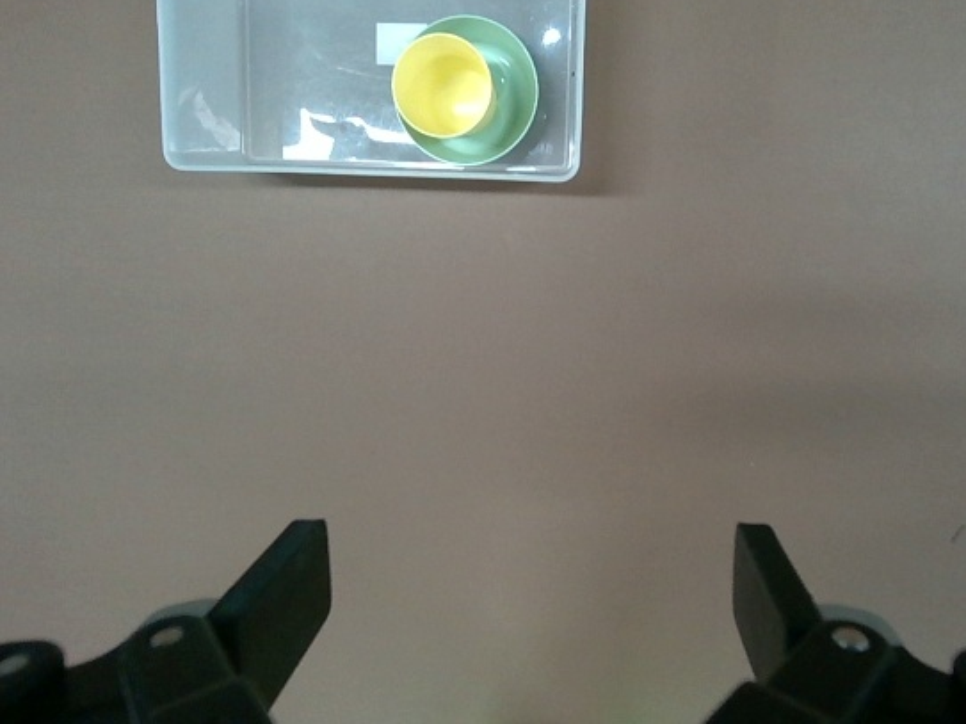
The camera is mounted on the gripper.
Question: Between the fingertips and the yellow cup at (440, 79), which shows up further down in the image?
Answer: the fingertips

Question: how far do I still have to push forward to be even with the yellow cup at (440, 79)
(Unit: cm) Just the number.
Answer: 38.1

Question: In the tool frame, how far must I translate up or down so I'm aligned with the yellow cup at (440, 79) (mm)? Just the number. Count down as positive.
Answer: -202

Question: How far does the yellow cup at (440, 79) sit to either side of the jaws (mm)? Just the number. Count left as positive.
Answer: 93

